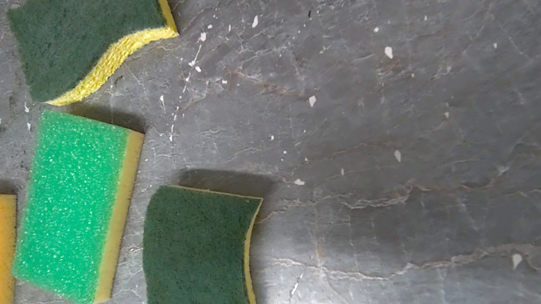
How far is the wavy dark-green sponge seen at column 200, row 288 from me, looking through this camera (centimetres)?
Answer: Approximately 18.3 cm.
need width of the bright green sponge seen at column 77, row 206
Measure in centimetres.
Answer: Approximately 7.2 cm.
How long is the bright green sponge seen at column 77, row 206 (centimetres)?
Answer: Approximately 11.5 cm.
